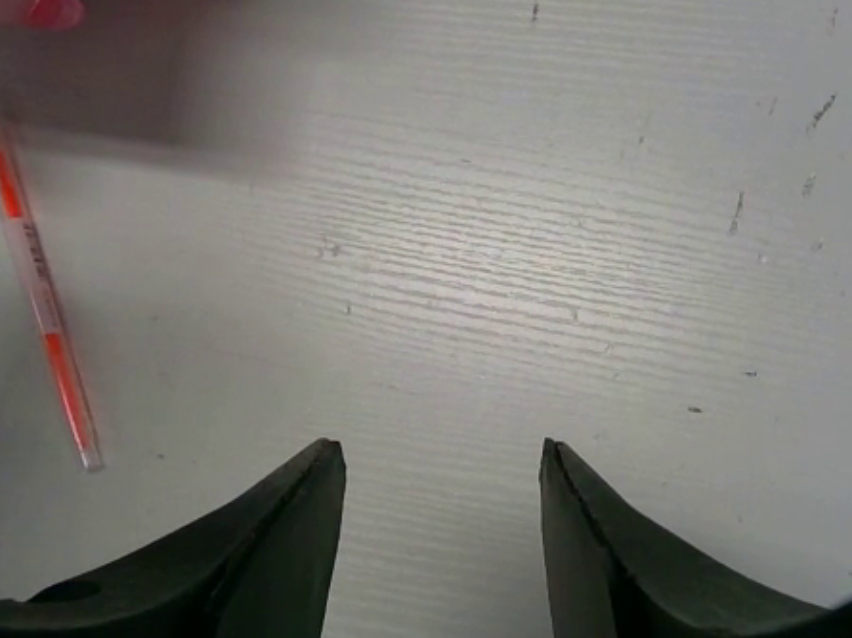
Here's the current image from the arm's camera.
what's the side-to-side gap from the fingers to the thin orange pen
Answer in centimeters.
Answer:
17.1 cm left.
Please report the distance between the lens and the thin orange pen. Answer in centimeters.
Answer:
29.2 cm.
